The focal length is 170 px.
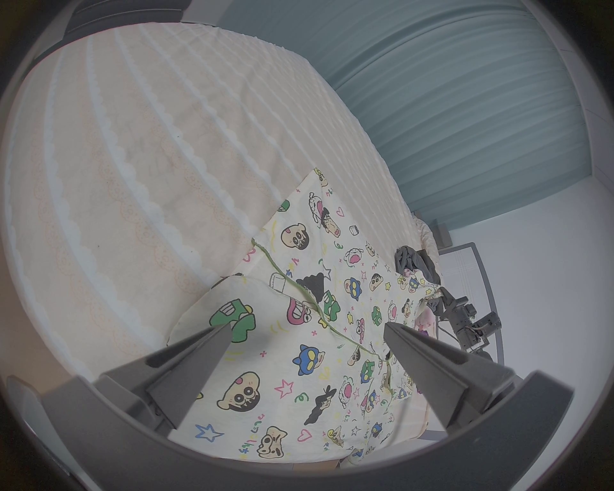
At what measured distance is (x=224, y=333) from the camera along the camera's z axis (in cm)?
8.4

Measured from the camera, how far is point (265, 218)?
0.714 feet

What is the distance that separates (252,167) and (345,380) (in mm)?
369

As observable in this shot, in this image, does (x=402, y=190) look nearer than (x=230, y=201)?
No

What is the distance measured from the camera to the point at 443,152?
101.0 centimetres

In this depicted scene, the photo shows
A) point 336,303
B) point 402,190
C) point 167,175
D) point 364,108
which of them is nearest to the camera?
point 167,175

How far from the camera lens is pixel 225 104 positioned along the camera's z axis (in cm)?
21.5

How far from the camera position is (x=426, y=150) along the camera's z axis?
1071 mm

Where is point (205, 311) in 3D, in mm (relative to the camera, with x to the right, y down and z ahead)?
(-90, 59, 129)

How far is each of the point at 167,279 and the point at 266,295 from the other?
99 mm

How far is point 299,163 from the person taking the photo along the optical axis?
30.9 centimetres

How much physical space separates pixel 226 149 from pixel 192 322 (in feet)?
0.72

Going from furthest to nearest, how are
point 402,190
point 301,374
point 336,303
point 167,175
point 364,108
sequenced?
point 402,190, point 364,108, point 336,303, point 301,374, point 167,175

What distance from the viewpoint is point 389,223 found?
24.61 inches

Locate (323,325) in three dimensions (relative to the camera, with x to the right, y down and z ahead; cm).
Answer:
(2.5, 11.5, 22.5)

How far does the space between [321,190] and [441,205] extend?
1.71 meters

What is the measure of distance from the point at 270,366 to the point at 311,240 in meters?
0.18

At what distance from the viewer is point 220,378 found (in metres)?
0.12

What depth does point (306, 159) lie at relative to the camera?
330mm

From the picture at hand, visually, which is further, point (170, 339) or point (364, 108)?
point (364, 108)

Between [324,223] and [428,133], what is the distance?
4.709 ft

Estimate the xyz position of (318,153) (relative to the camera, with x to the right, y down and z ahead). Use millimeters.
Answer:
(28, -226, 376)

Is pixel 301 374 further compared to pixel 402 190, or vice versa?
pixel 402 190
